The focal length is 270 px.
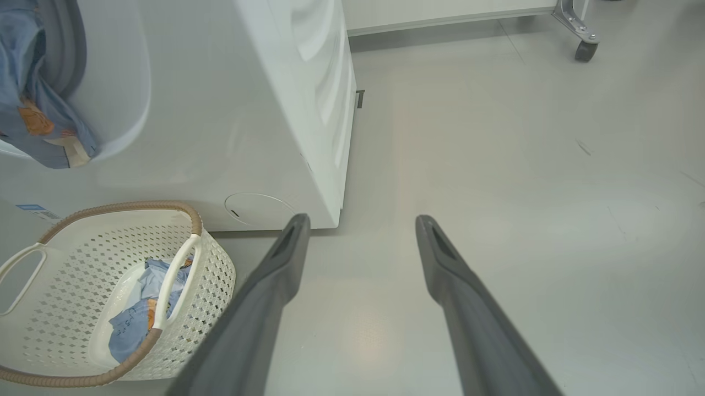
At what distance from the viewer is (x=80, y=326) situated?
1.320 ft

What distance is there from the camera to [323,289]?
0.41 meters

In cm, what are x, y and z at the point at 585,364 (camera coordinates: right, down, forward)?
(27.7, 20.0, 30.2)

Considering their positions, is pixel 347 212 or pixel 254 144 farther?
pixel 347 212

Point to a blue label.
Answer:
(30, 208)

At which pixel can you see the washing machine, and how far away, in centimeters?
[248,110], 26.0 centimeters

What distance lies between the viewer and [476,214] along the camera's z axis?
1.468 ft

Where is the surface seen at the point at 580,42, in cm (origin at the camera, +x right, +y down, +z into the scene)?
(62.1, -41.2, 70.0)

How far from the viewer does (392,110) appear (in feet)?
2.14

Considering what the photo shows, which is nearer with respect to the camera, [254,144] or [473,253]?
[254,144]

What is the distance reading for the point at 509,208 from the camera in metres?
0.44

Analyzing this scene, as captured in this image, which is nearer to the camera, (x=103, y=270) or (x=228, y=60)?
(x=228, y=60)

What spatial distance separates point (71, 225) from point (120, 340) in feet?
0.61

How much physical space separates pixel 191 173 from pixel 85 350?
13.45 inches

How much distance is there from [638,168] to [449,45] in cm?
56.6

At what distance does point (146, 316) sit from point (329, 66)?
0.45 metres

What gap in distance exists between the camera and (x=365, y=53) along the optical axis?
2.788ft

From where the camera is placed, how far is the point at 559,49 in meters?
0.70

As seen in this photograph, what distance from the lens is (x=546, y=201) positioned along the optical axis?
0.44m
